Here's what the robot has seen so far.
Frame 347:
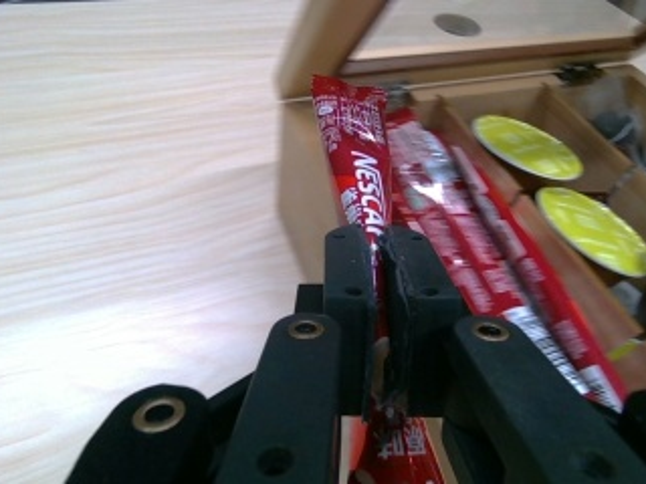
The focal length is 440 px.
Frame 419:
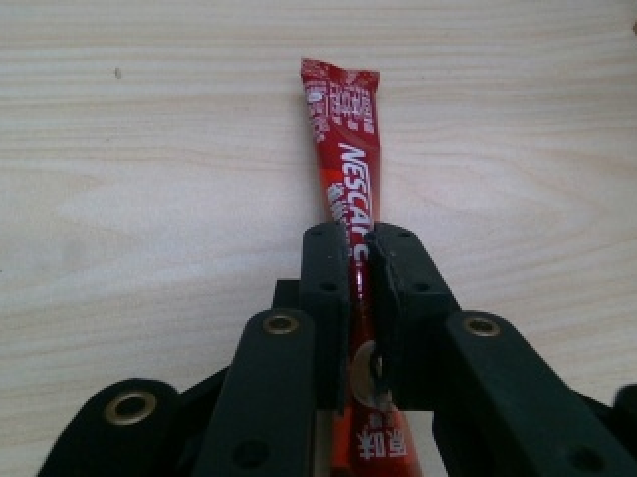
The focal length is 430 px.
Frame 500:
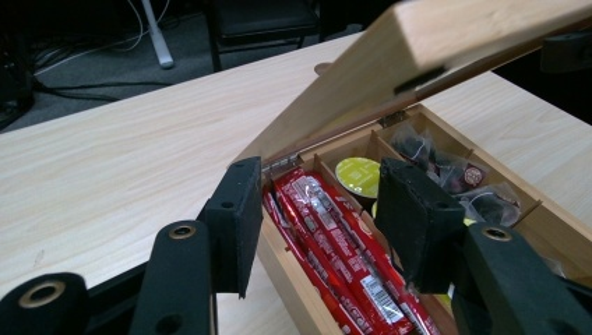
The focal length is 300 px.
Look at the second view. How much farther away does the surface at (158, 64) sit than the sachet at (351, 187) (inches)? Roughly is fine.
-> 2 inches.
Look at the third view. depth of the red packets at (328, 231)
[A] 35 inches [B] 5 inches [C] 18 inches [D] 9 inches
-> [D]
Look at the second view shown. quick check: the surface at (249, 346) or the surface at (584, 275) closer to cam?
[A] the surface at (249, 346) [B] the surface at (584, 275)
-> [A]
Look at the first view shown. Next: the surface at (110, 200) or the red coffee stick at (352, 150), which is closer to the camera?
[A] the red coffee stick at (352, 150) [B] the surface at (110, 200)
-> [A]
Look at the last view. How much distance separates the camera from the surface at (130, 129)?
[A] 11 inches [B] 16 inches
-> [B]
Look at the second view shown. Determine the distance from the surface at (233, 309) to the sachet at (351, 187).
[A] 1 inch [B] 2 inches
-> [B]
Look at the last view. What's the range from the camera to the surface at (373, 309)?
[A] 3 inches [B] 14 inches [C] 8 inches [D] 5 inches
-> [C]
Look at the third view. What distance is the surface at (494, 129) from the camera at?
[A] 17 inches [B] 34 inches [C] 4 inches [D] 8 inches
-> [A]
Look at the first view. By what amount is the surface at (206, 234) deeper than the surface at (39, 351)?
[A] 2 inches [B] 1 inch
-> [A]
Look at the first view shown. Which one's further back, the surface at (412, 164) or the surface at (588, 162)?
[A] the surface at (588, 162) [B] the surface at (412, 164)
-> [A]
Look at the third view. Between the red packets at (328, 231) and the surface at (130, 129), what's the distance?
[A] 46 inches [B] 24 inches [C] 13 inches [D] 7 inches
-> [C]
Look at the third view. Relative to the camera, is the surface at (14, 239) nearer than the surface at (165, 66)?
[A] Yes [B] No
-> [A]
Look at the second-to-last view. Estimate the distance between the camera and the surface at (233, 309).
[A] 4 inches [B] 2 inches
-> [A]
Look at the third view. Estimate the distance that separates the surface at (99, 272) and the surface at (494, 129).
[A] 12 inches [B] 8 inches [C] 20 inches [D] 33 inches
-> [C]
